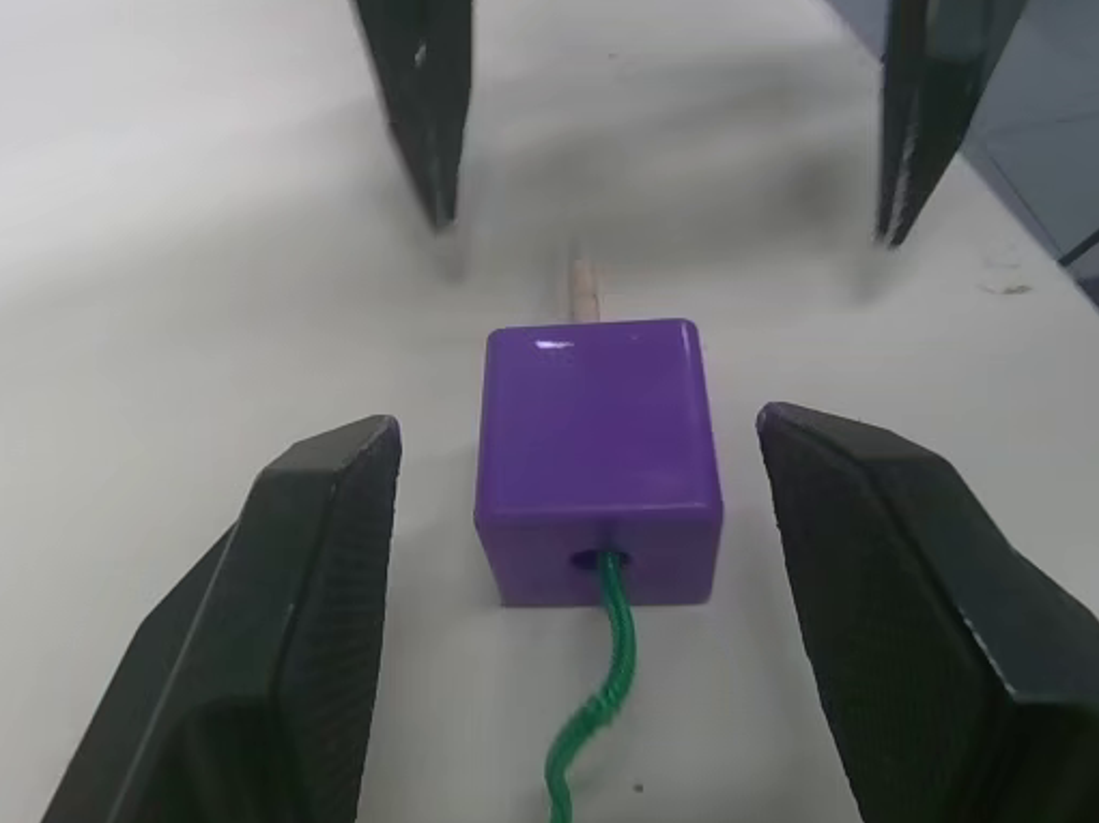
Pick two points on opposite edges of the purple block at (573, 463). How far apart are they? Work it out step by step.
True size ≈ 2.8 cm
Opposite edges: (479, 466), (715, 461)
Size in pixels = √((715 - 479)² + (466 - 461)²) = 236 px
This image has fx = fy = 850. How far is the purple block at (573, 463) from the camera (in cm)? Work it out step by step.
Distance = focal length × true size / size in pixels = 850 × 2.8 / 236 = 10.1 cm
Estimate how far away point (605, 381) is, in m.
0.106
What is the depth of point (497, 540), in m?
0.100
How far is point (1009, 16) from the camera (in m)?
0.117
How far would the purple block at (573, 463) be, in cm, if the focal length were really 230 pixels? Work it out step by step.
Distance = focal length × true size / size in pixels = 230 × 2.8 / 236 = 2.7 cm
